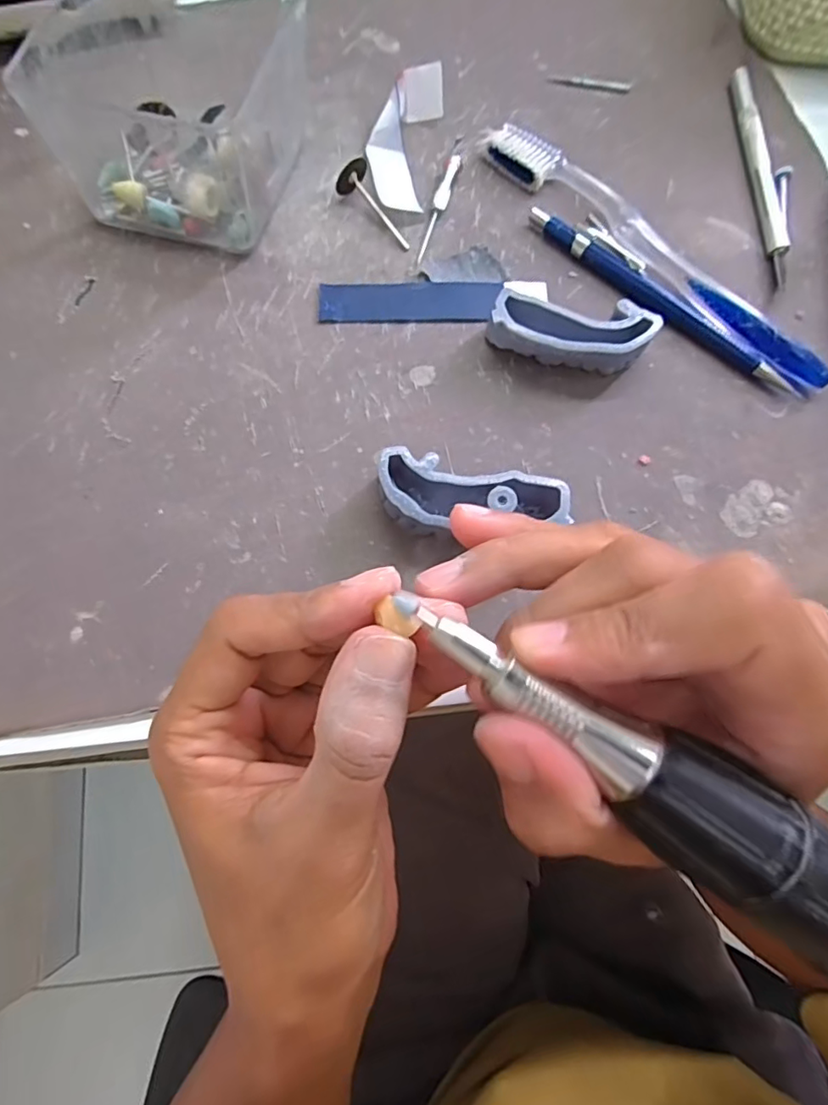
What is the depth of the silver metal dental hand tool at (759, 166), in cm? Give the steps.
Edges: (734, 69), (785, 281)
Physical span parallel to the image plane ≈ 10.4 cm
Apparent span = √((785 - 734)² + (281 - 69)²) = 218 px
Focal length ≈ 540 px
Distance = focal length × physical span / apparent span = 540 × 10.4 / 218 = 25.8 cm
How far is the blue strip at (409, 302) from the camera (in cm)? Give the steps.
Edges: (317, 302), (495, 302)
Physical span parallel to the image plane ≈ 8.0 cm
Apparent span = 495 - 317 = 178 px
Distance = focal length × physical span / apparent span = 540 × 8.0 / 178 = 24.3 cm
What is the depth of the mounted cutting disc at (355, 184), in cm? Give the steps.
Edges: (357, 156), (407, 251)
Physical span parallel to the image plane ≈ 5.0 cm
Apparent span = √((407 - 357)² + (251 - 156)²) = 107 px
Distance = focal length × physical span / apparent span = 540 × 5.0 / 107 = 25.2 cm
